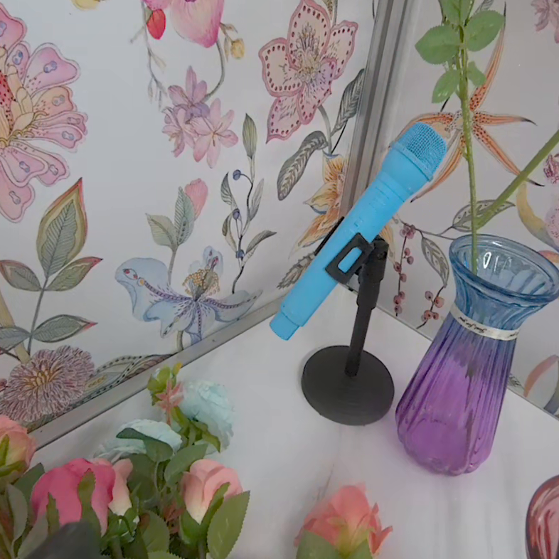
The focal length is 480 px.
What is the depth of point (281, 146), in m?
0.594
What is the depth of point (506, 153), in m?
0.610
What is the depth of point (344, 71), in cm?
63.0
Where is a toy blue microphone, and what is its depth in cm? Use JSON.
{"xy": [416, 155], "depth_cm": 42.2}
